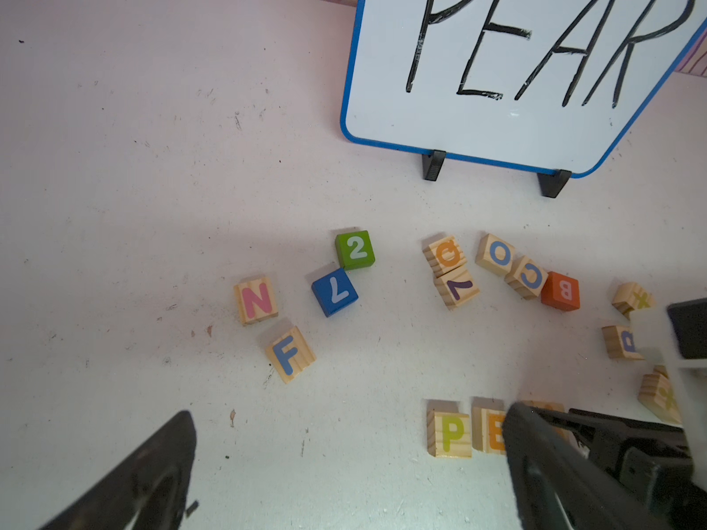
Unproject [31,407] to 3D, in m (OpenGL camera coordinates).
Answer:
(-0.216, -0.090, -0.187)

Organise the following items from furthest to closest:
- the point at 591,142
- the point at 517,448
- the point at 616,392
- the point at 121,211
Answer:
the point at 591,142, the point at 616,392, the point at 121,211, the point at 517,448

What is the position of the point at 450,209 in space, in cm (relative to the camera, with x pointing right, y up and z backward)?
(10.1, 5.5, -32.2)

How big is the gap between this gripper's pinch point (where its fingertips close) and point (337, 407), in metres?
0.15

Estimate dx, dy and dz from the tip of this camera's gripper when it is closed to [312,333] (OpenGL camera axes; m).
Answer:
(-0.030, -0.004, -0.151)

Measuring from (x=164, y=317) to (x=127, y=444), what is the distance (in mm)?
82

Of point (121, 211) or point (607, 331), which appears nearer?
point (121, 211)

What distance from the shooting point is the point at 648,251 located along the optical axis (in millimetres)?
369

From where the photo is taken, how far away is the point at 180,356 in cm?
21.8

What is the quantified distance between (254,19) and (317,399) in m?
0.40

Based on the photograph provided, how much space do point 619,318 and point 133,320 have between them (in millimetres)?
458

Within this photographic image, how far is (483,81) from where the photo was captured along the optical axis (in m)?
0.28

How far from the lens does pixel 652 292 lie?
13.77 inches

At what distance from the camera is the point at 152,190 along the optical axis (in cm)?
25.3

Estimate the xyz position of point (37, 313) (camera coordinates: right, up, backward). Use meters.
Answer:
(-0.232, -0.033, -0.204)

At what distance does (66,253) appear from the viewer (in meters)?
0.22

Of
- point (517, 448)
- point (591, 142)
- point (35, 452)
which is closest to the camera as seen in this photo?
point (517, 448)

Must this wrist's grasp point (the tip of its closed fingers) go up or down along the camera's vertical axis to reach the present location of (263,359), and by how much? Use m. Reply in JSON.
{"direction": "down", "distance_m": 0.021}

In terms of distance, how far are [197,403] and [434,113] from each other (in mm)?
311

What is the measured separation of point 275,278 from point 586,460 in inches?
8.70

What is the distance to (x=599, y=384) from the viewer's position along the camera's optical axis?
0.968 ft

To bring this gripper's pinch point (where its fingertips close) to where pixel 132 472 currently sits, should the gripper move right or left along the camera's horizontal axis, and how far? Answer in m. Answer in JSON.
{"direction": "left", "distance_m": 0.049}

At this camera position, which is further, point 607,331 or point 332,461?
point 607,331

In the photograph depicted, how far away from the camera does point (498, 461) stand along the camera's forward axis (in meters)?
0.25

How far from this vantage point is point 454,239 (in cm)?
29.6

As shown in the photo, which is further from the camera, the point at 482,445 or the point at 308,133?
the point at 308,133

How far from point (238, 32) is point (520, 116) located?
32.1 centimetres
